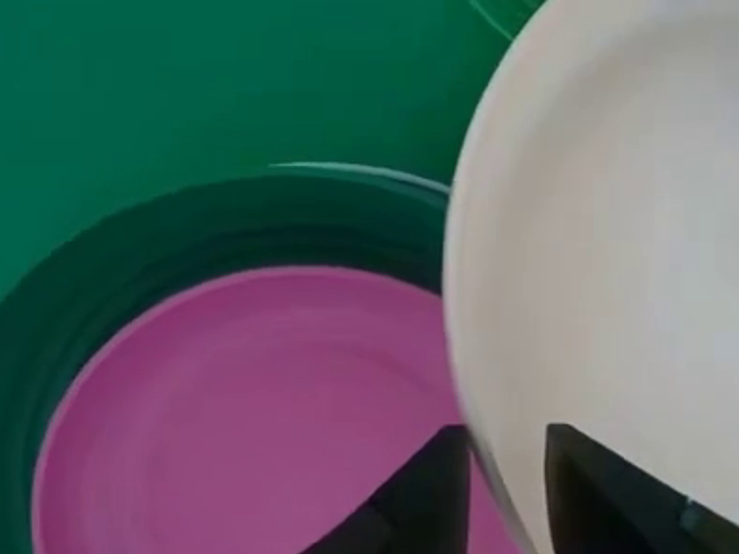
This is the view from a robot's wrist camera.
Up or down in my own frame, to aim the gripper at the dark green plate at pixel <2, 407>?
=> down
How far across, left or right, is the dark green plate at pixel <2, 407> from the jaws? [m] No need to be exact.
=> 0.16 m to the left
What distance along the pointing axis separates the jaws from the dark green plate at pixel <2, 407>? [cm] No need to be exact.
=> 9 cm
